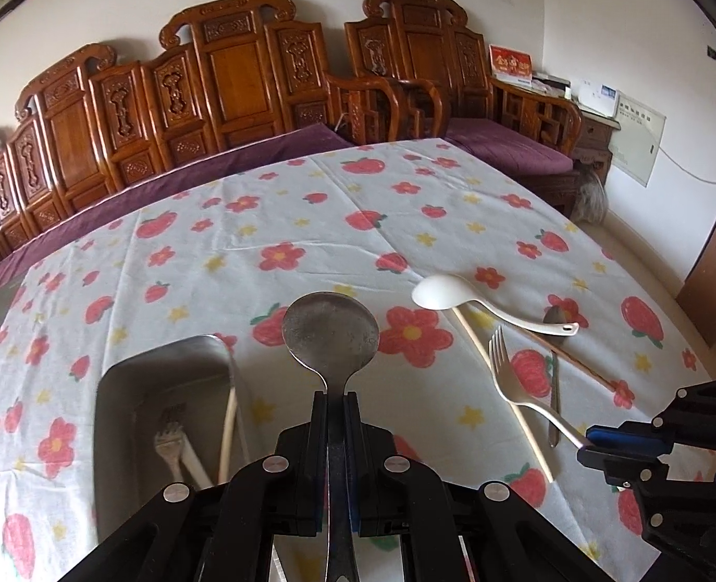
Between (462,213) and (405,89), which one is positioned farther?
(405,89)

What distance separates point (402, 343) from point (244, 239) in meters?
0.25

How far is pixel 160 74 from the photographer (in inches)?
32.19

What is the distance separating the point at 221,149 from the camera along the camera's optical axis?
3.456ft

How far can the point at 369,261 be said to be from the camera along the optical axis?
0.36 m

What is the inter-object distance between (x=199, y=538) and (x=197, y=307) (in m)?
0.30

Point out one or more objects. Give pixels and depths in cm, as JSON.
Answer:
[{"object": "metal box", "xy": [127, 385], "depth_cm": 21.0}, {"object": "pale chopstick", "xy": [229, 426], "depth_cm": 20.0}, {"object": "metal fork", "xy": [169, 437], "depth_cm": 19.1}, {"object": "metal spoon", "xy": [331, 332], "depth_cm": 14.1}, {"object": "white cloth", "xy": [284, 218], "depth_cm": 43.4}]

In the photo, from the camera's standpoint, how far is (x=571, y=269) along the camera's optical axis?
1.150 ft

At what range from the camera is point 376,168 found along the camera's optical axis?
0.55m

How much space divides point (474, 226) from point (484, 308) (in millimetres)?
153

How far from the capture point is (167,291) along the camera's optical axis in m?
0.34

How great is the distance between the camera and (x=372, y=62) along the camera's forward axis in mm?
1081

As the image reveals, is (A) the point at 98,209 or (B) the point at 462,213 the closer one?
(B) the point at 462,213

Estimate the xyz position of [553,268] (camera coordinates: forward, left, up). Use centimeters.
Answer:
(35.0, -24.7, 3.3)

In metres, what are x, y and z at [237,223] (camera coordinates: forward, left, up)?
(0.432, 0.171, 0.099)

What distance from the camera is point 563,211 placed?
1102mm

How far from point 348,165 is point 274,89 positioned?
2.486 feet

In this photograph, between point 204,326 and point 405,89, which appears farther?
point 405,89
